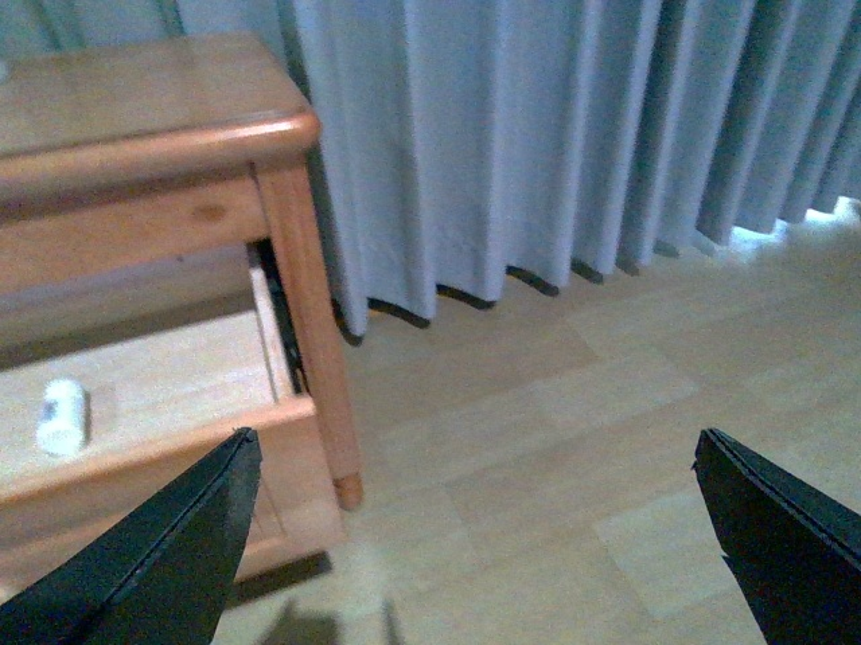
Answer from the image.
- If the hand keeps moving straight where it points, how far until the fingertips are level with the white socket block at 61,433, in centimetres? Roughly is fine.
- 23 centimetres
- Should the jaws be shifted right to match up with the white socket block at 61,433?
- no
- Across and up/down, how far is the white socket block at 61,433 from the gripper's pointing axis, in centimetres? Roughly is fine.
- left by 28 centimetres, then down by 20 centimetres
